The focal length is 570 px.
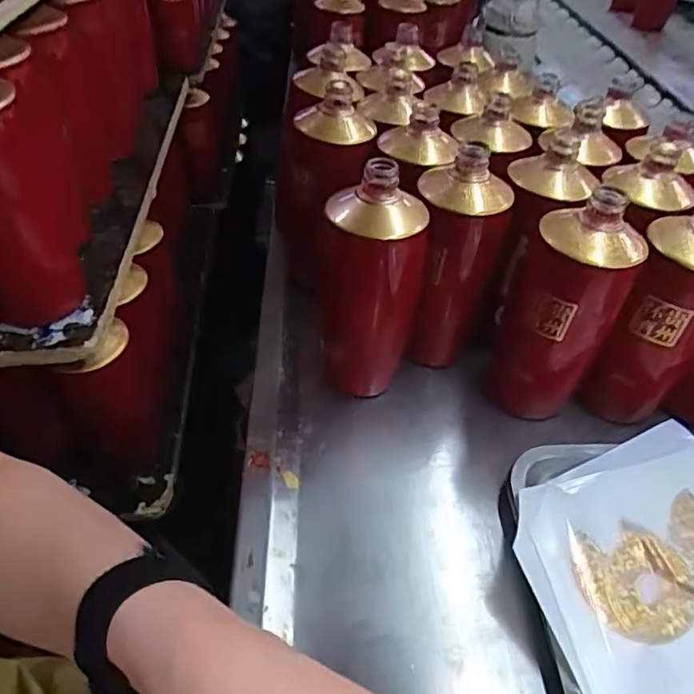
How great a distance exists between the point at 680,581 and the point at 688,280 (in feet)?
0.725

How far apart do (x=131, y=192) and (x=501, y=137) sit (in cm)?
39.6

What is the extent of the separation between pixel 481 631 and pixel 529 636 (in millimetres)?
31

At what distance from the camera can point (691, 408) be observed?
512mm

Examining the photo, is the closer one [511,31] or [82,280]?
[82,280]

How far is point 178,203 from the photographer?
100.6 cm

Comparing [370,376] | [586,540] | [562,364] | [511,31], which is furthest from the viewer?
[511,31]

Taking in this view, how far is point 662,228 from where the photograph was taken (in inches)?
17.68

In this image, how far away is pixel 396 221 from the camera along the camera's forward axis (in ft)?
1.316

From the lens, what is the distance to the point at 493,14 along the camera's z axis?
978 millimetres

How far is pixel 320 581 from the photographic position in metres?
0.391

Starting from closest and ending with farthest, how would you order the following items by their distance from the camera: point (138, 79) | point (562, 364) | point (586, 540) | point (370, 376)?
point (586, 540) → point (562, 364) → point (370, 376) → point (138, 79)

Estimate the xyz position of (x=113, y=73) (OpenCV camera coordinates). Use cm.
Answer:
(-26.5, -31.0, 64.3)

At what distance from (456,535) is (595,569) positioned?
3.86 inches

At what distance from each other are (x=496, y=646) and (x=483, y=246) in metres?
0.297

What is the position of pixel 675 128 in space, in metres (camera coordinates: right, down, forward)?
(0.312, -0.208, 0.538)

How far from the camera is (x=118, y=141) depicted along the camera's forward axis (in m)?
0.612

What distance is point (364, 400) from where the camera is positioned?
509 mm

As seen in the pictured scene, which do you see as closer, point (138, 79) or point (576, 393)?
point (576, 393)

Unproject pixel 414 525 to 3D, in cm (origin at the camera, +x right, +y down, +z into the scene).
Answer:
(5.0, 13.4, 42.3)

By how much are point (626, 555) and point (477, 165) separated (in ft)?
1.020

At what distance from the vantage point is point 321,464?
0.460 meters
